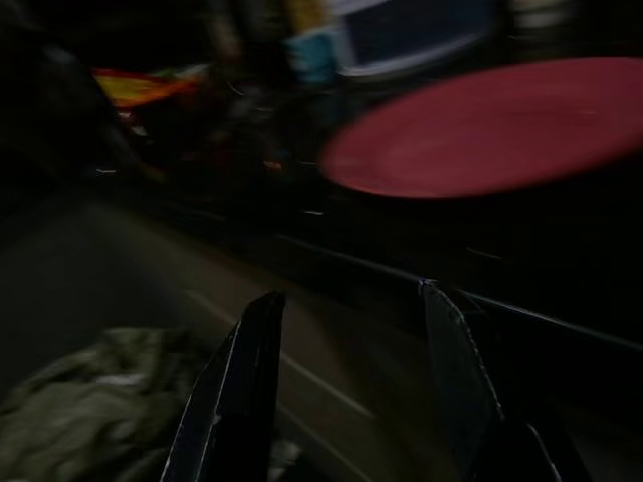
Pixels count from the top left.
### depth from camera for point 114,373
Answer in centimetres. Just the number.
90.2

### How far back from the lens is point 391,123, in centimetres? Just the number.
35.6

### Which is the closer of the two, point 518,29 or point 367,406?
point 367,406

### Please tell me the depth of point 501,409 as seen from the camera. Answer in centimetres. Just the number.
6.6

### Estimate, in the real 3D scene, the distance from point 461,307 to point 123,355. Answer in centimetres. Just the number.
102.7

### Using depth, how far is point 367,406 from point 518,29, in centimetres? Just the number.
53.3

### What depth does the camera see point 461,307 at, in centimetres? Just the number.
8.9

